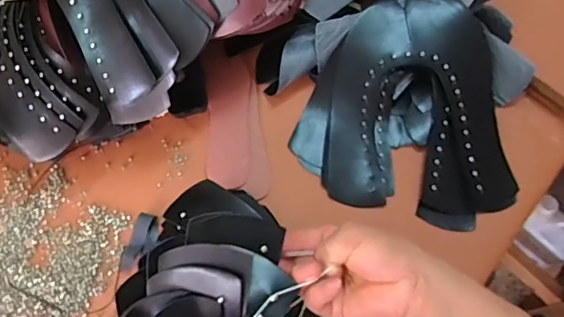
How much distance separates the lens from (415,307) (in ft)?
1.162

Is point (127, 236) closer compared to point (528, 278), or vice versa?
point (127, 236)

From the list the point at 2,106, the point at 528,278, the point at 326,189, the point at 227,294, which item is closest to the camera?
the point at 227,294

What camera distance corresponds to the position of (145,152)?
0.563 m

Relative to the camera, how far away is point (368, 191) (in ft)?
1.904

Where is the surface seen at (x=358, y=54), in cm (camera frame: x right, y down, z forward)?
(9.6, -13.6, 61.6)

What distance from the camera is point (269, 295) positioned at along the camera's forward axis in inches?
14.00

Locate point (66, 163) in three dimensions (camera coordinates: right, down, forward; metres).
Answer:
(-0.259, 0.006, 0.542)

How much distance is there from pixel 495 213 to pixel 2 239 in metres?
0.560

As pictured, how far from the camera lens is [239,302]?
0.339m

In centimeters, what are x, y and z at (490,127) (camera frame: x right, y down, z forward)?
(25.3, -4.2, 62.4)

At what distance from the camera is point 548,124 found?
2.163 feet

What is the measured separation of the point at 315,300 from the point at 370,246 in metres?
0.056

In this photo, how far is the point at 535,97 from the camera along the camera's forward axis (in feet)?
2.202

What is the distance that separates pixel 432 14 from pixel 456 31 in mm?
38

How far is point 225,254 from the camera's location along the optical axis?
0.345 m

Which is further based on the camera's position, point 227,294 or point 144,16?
point 144,16

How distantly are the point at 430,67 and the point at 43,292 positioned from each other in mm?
519

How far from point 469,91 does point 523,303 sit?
0.857 metres

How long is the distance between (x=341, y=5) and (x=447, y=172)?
25.7 cm

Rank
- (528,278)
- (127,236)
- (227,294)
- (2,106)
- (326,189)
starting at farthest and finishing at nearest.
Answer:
(528,278) > (326,189) > (127,236) > (2,106) > (227,294)

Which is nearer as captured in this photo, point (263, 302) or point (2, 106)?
point (263, 302)

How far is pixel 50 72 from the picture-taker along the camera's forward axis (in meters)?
0.450
